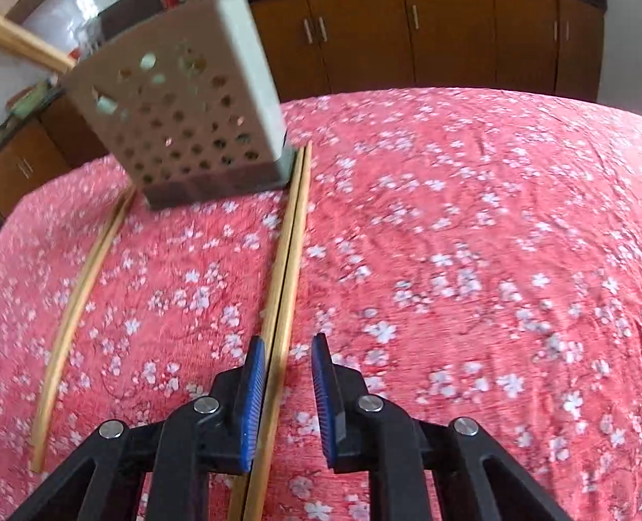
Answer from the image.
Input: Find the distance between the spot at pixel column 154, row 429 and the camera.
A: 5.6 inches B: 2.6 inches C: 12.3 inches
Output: B
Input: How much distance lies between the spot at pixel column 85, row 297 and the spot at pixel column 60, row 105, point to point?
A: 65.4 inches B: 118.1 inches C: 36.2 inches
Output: A
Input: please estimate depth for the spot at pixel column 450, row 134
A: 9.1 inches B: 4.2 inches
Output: A
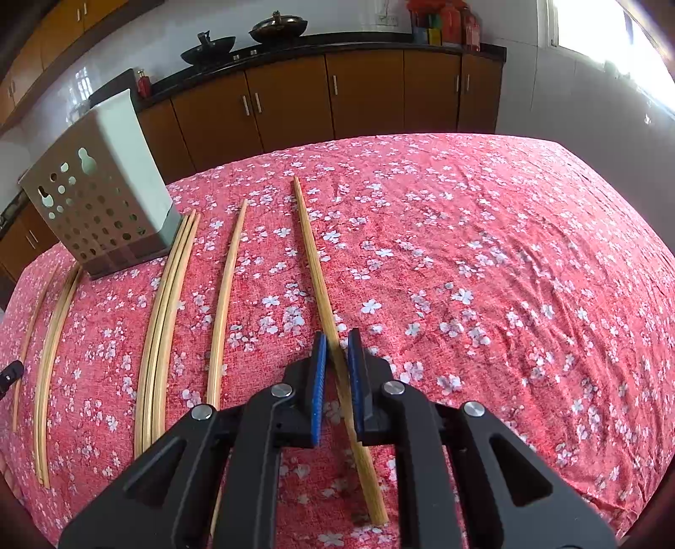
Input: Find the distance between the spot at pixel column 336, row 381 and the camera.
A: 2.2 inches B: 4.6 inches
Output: B
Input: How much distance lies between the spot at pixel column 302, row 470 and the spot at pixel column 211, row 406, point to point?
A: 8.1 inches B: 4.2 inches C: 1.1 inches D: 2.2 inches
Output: D
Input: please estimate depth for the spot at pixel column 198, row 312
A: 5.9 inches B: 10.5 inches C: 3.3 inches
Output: A
